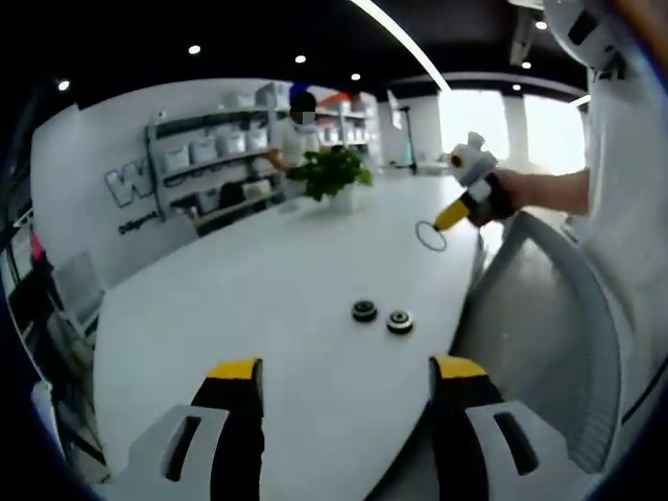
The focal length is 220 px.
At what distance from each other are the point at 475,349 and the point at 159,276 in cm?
100.2

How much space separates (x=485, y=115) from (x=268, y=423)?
5769 mm

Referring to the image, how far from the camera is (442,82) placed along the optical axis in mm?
3215

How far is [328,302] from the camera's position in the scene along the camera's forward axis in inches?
16.69

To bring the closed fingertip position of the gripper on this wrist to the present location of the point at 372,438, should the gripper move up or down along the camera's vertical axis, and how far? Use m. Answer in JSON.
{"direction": "down", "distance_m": 0.143}

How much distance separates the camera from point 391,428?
0.189 metres

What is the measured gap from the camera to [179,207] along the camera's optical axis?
2.065m

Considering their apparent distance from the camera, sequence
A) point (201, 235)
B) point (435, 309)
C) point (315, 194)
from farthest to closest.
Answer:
1. point (201, 235)
2. point (315, 194)
3. point (435, 309)

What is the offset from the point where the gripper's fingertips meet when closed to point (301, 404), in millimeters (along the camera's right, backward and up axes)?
(-54, -117, -130)

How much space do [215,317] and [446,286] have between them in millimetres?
490

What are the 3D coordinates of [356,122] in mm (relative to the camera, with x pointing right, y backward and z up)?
(305, -3859, 2659)

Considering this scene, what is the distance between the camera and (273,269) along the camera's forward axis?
58.1 centimetres

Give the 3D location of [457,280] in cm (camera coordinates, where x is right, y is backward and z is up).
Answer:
(24.8, -42.4, -5.2)

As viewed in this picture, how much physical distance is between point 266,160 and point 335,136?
127.2 cm

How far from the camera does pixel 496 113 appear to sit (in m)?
3.278

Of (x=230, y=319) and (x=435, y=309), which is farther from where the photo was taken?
(x=230, y=319)

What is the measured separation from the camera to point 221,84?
78.36 inches

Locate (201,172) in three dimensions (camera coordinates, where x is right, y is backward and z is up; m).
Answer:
(-1.717, -2.207, 1.024)

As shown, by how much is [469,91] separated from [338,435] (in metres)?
5.902

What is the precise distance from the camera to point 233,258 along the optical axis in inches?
27.33

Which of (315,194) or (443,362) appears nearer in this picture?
(443,362)

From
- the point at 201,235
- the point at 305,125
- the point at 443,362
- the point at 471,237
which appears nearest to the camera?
the point at 443,362

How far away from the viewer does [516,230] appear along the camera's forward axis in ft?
0.918

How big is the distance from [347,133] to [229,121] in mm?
2079

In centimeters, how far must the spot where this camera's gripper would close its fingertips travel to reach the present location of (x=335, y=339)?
23.1

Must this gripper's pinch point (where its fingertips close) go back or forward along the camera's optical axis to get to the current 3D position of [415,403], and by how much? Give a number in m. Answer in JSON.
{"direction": "forward", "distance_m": 0.097}

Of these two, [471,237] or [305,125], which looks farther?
[305,125]
